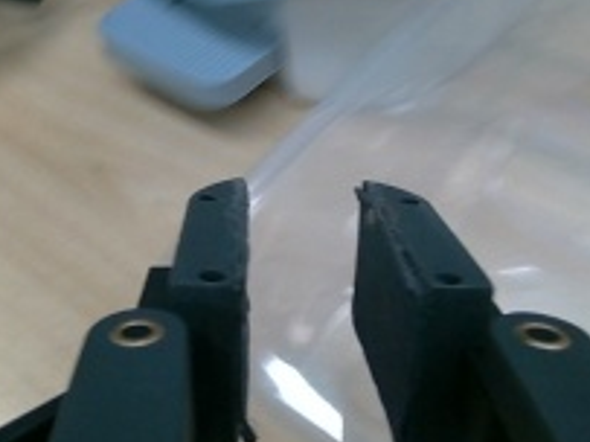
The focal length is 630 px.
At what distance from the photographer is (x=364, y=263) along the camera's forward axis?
0.323 ft

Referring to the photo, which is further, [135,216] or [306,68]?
[306,68]

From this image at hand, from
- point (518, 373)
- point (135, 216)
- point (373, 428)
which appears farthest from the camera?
point (135, 216)

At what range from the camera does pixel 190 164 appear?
0.225m

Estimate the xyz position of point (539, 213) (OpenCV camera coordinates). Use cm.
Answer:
(7.7, -0.2, 20.6)

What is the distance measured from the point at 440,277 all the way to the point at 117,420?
0.042 m

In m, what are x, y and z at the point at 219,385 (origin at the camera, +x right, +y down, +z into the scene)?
(-0.010, 0.021, 0.080)

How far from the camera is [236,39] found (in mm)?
228

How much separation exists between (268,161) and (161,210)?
0.042 m

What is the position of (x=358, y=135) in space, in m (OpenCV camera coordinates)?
(0.023, -0.031, 0.230)

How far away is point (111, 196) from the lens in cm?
21.9

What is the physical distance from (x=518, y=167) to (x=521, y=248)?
0.110ft

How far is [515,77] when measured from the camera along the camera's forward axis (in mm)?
244

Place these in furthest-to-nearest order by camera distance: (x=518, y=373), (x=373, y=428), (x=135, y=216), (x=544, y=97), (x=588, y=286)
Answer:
1. (x=544, y=97)
2. (x=135, y=216)
3. (x=588, y=286)
4. (x=373, y=428)
5. (x=518, y=373)

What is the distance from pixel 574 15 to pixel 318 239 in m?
0.152

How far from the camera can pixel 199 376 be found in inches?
3.11

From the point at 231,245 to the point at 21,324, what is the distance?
13.1 cm

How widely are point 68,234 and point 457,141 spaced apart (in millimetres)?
139

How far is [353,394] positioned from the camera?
0.564 ft

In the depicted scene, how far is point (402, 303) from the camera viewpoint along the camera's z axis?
0.082 meters

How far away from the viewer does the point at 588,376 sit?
0.068 meters

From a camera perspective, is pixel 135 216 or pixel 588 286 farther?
pixel 135 216

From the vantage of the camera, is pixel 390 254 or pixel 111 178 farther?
pixel 111 178
